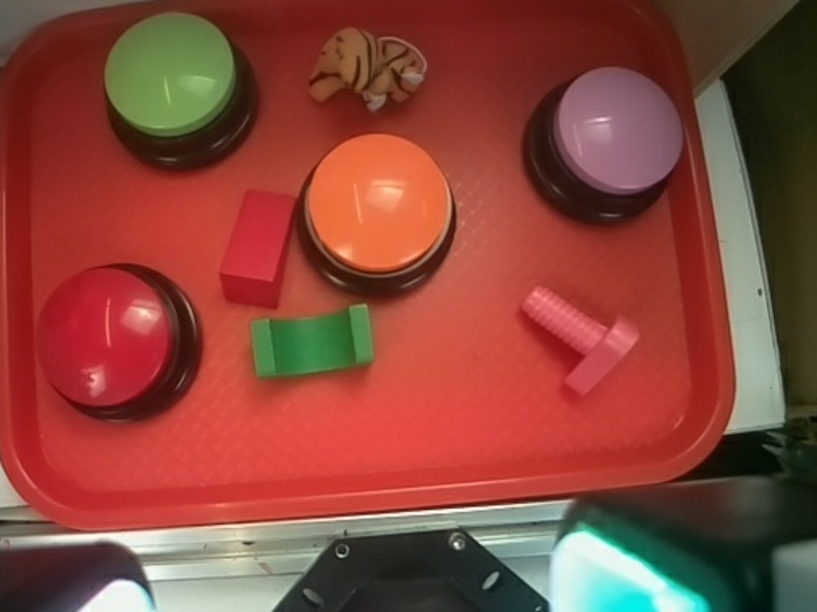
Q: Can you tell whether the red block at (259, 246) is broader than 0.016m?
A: Yes
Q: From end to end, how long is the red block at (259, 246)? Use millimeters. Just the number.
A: 64
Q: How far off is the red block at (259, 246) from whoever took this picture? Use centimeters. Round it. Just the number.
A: 29
